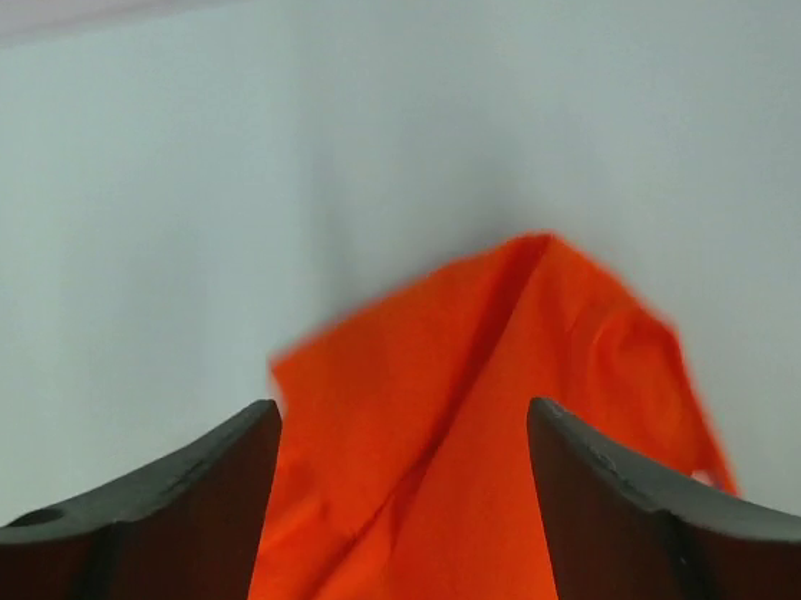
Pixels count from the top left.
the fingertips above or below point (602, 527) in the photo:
above
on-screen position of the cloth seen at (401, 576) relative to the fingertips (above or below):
below
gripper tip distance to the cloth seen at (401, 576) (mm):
235
